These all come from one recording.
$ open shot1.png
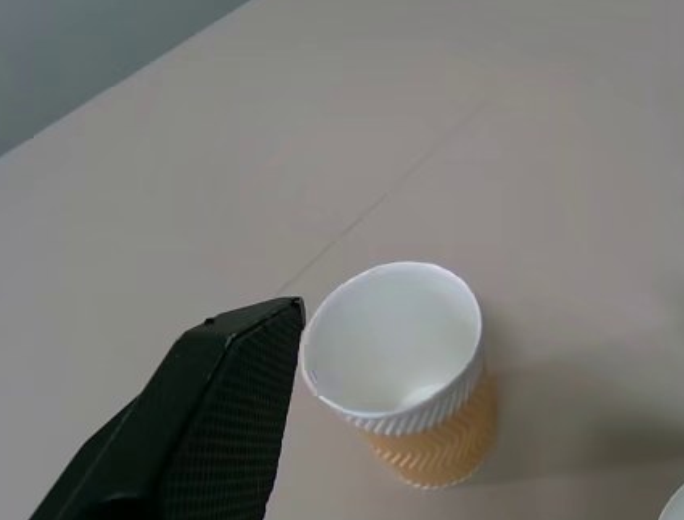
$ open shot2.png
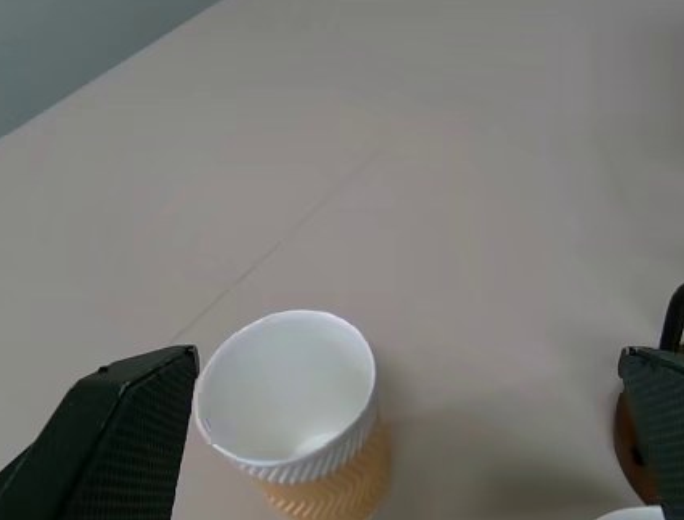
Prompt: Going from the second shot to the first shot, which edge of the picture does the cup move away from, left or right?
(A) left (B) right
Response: A

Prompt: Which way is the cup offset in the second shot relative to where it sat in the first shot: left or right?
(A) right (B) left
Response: B

